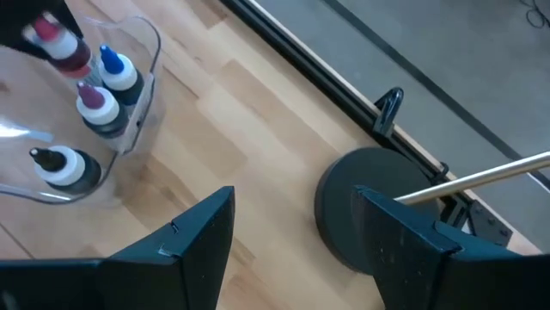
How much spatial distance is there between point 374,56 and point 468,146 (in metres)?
0.74

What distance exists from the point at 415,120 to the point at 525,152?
28.92 inches

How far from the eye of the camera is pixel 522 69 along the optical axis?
1.84 meters

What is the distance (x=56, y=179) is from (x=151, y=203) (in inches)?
4.28

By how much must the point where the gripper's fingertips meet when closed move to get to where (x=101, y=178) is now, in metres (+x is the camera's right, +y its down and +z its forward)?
(-0.159, 0.003, 0.130)

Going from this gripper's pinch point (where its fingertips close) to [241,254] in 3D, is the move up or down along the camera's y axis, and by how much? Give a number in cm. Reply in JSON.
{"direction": "down", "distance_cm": 8.9}

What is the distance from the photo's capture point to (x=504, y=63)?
1.82m

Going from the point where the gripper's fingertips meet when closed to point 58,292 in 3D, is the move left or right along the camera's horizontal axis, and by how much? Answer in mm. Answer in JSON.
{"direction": "left", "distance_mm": 37}

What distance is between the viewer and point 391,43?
65.57 inches

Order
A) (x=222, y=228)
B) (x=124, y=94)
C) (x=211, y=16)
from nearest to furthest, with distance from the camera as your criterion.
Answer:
(x=222, y=228), (x=124, y=94), (x=211, y=16)

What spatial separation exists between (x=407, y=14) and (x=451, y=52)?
367 millimetres

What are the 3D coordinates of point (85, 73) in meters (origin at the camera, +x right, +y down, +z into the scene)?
(-0.173, -0.074, 0.254)

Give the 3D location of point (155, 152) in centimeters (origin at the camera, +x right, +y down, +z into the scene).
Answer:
(-13.4, -0.2, 31.5)

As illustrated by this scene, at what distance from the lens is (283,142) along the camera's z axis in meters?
0.35

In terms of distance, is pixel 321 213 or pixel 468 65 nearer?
pixel 321 213

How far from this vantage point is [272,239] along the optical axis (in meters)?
0.31

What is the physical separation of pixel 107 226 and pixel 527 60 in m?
2.56

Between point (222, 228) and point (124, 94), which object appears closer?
point (222, 228)

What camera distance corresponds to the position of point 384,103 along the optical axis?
0.39 m

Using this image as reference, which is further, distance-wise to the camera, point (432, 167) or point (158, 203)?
point (432, 167)

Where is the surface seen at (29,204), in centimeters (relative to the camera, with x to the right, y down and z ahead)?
(-24.2, 5.0, 27.4)

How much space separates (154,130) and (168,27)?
0.481 ft

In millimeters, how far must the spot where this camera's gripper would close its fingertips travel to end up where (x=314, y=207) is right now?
229

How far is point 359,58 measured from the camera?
5.183 feet

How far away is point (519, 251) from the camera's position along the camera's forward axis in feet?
1.18

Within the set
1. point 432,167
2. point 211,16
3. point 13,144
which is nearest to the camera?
point 13,144

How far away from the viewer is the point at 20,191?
27.6cm
